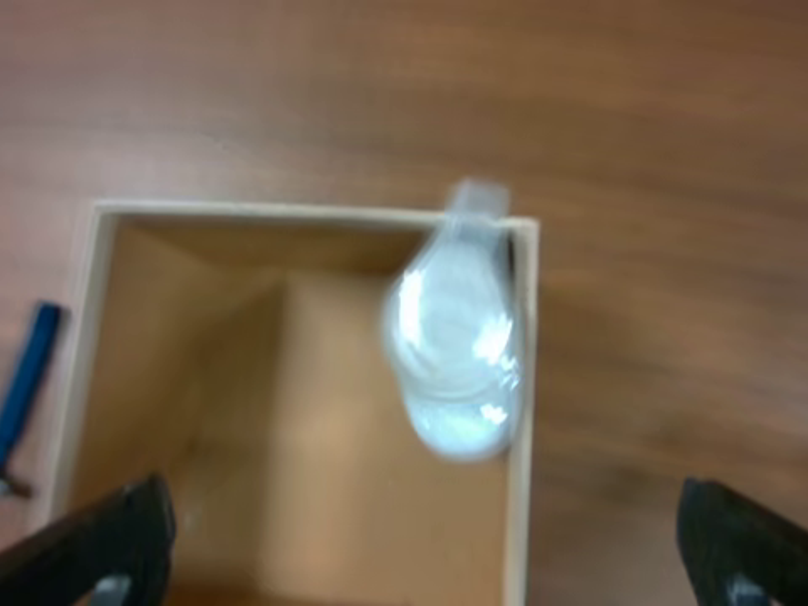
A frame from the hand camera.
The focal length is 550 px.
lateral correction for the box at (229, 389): left
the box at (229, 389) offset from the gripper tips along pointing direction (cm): 19.3
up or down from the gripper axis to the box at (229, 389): down
